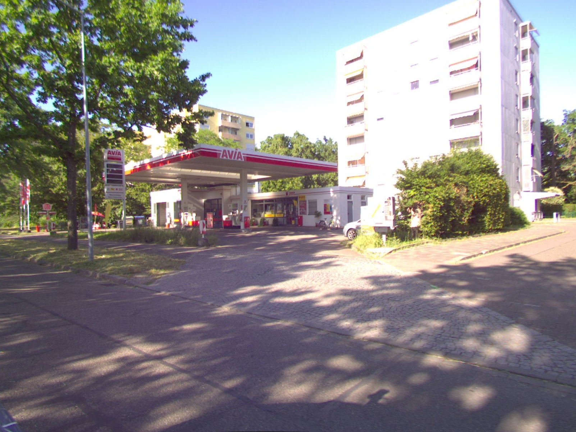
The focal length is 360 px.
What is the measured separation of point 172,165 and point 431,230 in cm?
1771

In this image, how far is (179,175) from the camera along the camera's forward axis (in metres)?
30.7

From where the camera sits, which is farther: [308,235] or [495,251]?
[308,235]

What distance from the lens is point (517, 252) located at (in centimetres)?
1212

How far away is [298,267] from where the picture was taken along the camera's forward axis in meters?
10.3

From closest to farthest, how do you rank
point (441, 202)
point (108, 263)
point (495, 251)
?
point (108, 263)
point (495, 251)
point (441, 202)

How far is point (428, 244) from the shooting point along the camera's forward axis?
13.6 metres

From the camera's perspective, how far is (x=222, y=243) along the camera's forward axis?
17807 mm

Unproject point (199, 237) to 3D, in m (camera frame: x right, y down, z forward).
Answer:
(-4.64, 1.08, 18.58)

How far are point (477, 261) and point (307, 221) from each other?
2114cm

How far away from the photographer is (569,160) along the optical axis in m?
68.4

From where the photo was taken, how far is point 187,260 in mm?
12523

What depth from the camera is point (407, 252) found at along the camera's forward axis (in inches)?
475

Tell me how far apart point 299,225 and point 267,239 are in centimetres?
1181

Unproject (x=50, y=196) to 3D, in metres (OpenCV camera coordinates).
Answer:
(-28.72, -2.26, 41.62)

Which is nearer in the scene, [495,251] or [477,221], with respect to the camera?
[495,251]

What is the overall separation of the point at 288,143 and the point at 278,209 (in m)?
26.1

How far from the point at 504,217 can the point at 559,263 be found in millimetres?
12290

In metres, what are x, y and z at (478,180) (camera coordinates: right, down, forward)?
(9.36, -1.69, 18.36)

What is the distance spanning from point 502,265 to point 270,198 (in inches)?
1022

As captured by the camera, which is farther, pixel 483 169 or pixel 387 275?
pixel 483 169

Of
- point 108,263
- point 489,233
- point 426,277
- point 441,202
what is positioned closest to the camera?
point 426,277

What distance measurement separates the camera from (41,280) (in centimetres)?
924
